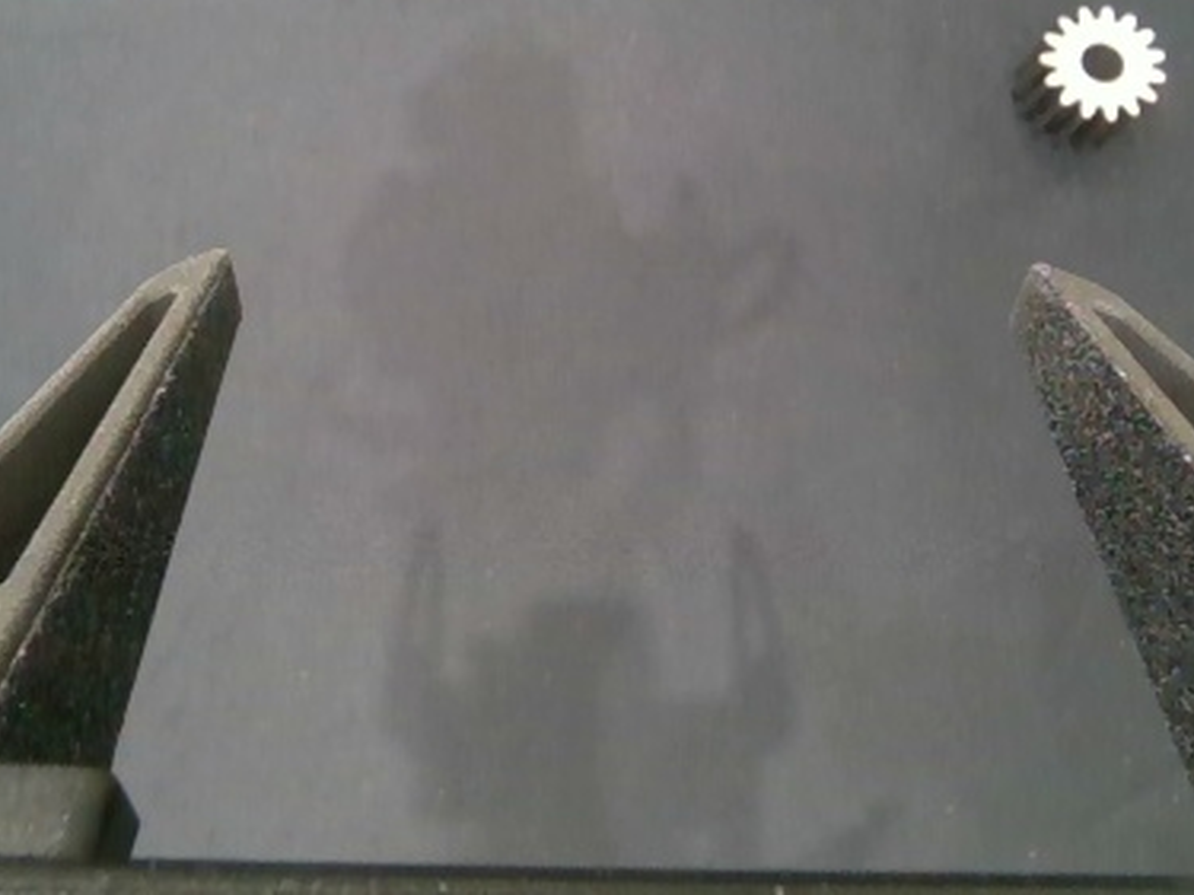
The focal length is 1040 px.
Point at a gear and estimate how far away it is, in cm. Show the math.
Position in the image: (1090, 81)
Endpoints: (1046, 41), (1139, 113)
Size in pixels = √((1139 - 1046)² + (113 - 41)²) = 118 px
Actual size ≈ 3.9 cm
Distance = focal length × actual size / size in pixels = 1040 × 3.9 / 118 = 34.4 cm
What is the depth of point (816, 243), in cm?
36.6
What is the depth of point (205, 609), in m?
0.343
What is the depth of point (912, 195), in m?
0.369
